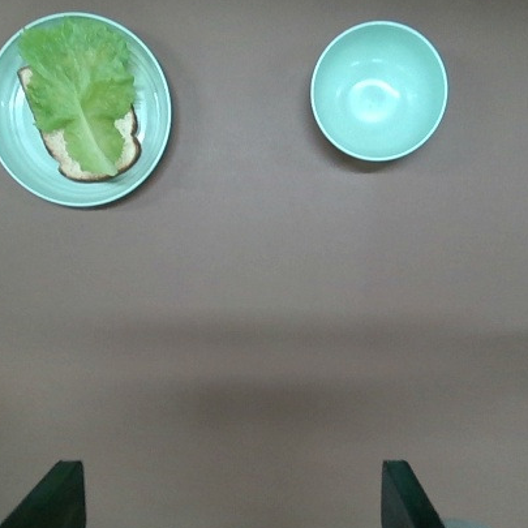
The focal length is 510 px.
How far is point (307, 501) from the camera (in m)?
0.60
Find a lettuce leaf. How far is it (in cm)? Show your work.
Location: (81, 89)
Endpoints: (68, 17), (94, 172)
Size in pixels = √((94 − 68)² + (172 − 17)²) = 157 px
Actual size ≈ 16.7 cm
Distance from the camera = focal length × actual size ÷ size in pixels = 510 × 16.7 ÷ 157 = 54.2 cm
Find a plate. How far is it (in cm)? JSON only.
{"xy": [17, 144], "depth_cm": 54.6}
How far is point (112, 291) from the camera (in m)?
0.58
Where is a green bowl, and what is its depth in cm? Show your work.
Location: (380, 80)
Endpoints: (379, 21), (379, 161)
Size in pixels = 161 − 21 = 140 px
Actual size ≈ 13.4 cm
Distance from the camera = focal length × actual size ÷ size in pixels = 510 × 13.4 ÷ 140 = 48.8 cm
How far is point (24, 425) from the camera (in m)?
0.60
